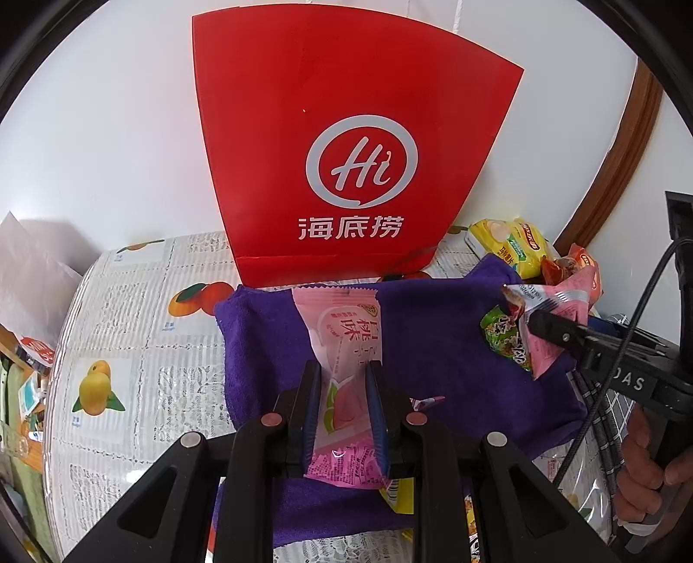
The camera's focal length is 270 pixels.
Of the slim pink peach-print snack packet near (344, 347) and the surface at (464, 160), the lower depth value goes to the slim pink peach-print snack packet near (344, 347).
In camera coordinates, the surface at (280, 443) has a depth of 6.9 centimeters.
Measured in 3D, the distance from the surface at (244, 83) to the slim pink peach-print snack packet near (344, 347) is 15.7 centimeters.
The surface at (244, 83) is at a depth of 10.8 centimeters.
